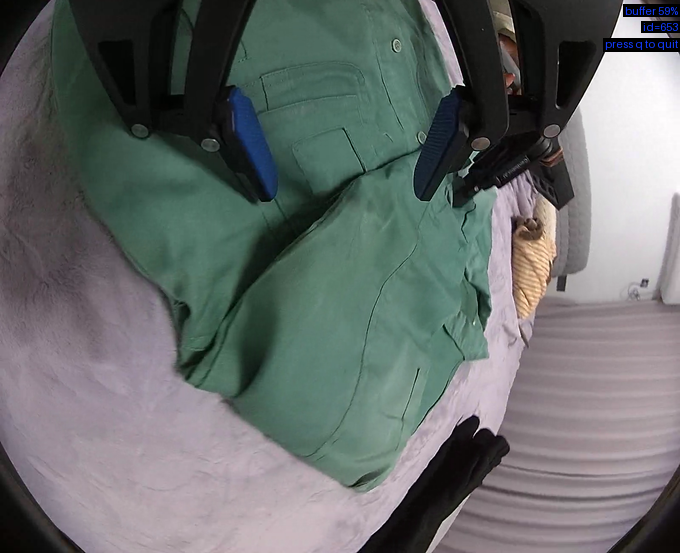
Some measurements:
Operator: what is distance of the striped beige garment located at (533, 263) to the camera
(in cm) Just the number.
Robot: 74.6
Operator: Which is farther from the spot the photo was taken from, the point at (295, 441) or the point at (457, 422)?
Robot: point at (457, 422)
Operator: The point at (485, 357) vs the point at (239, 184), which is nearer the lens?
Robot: point at (239, 184)
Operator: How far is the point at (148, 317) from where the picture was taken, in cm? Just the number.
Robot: 7.8
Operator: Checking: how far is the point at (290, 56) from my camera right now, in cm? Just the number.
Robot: 11.6
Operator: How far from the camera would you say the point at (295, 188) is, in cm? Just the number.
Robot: 13.7
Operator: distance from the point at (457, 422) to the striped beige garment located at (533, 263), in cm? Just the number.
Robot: 66.5
